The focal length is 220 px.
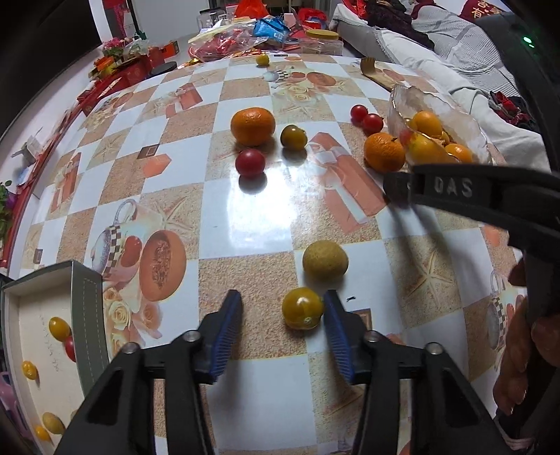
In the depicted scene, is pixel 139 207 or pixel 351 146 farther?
pixel 351 146

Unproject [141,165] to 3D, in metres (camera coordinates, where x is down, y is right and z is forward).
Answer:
(-0.076, -0.145, 0.178)

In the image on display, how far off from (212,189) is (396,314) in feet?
0.534

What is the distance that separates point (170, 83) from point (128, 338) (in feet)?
1.230

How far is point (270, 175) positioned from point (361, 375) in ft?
0.486

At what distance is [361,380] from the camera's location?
0.062 metres

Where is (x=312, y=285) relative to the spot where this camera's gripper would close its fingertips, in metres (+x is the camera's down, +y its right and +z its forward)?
(-0.006, 0.019, 0.001)

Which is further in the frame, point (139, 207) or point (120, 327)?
point (139, 207)

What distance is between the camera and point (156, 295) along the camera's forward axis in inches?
5.02

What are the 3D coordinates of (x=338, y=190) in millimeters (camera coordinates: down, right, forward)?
(-37, 43, 160)

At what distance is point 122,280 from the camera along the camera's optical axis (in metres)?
0.131

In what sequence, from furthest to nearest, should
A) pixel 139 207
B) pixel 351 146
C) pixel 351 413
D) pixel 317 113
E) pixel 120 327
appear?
pixel 317 113
pixel 351 146
pixel 139 207
pixel 120 327
pixel 351 413

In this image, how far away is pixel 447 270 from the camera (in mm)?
132

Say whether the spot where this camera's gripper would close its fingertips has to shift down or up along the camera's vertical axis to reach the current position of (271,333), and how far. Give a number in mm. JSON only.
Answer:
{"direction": "down", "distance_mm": 21}

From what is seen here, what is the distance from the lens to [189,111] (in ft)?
0.703

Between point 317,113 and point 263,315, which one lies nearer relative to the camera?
point 263,315

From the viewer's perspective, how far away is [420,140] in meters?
0.141

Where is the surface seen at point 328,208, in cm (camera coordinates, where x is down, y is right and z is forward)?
(-2.2, 3.3, 15.3)

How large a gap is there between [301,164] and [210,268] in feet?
0.355

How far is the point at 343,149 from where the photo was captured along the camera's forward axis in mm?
179

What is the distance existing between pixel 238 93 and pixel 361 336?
0.926ft

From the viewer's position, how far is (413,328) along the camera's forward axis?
0.383ft

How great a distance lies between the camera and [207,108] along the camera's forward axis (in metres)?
0.214

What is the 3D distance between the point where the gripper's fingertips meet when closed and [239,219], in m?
0.061

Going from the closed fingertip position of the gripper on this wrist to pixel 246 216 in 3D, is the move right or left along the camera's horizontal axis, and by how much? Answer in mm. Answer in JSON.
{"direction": "left", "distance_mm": 25}

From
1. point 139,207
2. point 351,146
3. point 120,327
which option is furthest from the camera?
point 351,146

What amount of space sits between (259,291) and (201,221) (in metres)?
0.066
